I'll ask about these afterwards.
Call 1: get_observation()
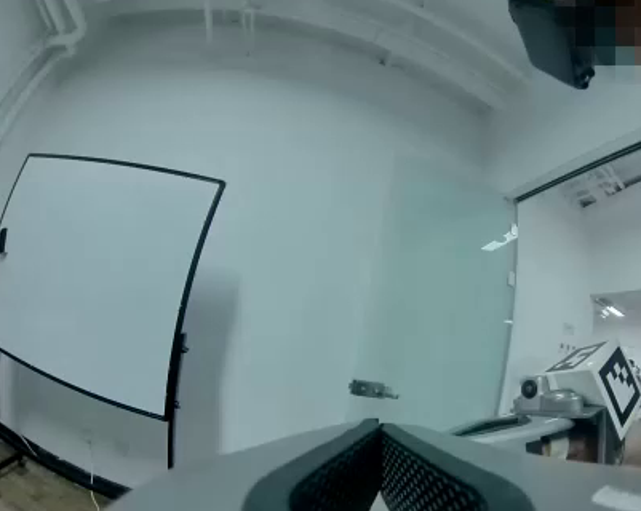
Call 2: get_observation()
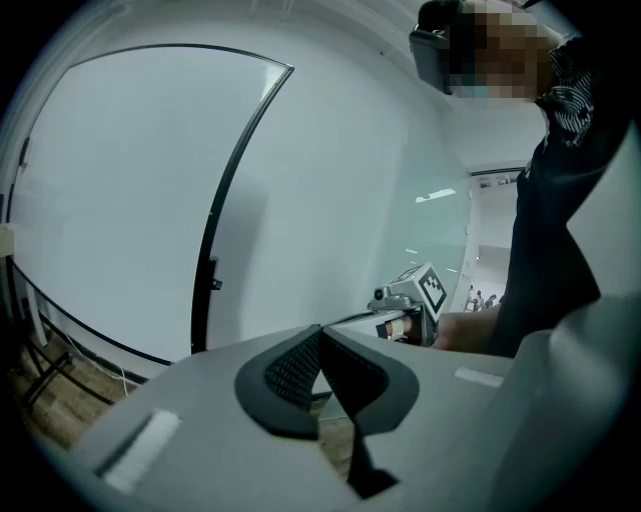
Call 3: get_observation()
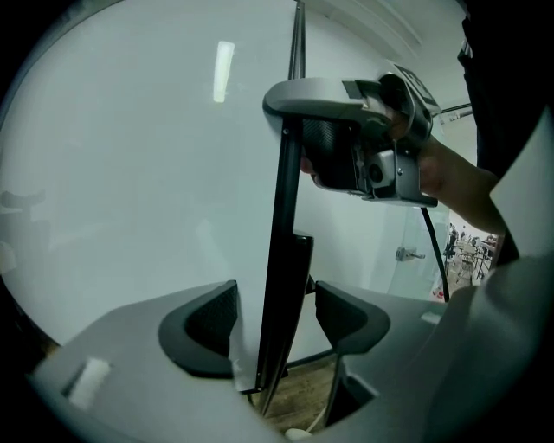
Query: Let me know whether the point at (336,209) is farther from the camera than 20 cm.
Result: Yes
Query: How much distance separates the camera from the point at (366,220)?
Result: 43 cm
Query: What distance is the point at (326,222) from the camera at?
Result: 38 cm
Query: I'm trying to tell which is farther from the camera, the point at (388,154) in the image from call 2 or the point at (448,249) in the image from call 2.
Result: The point at (448,249) in the image from call 2
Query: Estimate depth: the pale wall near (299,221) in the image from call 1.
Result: 141 cm
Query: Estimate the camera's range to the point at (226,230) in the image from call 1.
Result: 137 cm
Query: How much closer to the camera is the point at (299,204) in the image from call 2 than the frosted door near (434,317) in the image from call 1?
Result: 55 cm
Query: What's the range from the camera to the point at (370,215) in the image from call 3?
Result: 43 cm
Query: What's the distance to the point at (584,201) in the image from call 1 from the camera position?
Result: 210 cm
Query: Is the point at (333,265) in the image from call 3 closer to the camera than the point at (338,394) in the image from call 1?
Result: Yes
